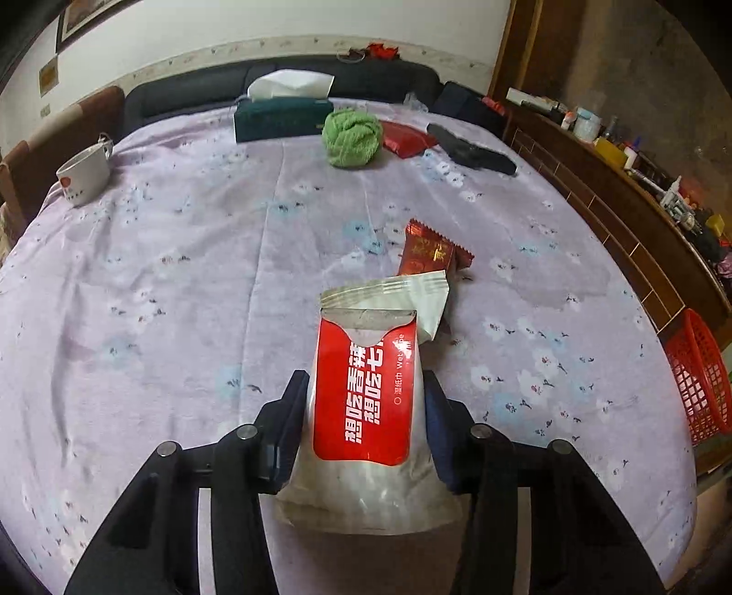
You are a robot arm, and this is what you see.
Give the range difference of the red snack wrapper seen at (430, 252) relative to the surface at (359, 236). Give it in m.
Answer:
-0.048
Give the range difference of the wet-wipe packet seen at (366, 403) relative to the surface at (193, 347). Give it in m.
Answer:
-0.041
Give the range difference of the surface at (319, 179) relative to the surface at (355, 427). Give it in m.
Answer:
0.174
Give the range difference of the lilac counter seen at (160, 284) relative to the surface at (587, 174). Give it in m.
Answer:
-0.405
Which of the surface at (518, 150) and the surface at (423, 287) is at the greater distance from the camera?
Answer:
surface at (518, 150)
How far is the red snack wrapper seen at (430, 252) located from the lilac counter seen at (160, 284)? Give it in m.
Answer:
0.186
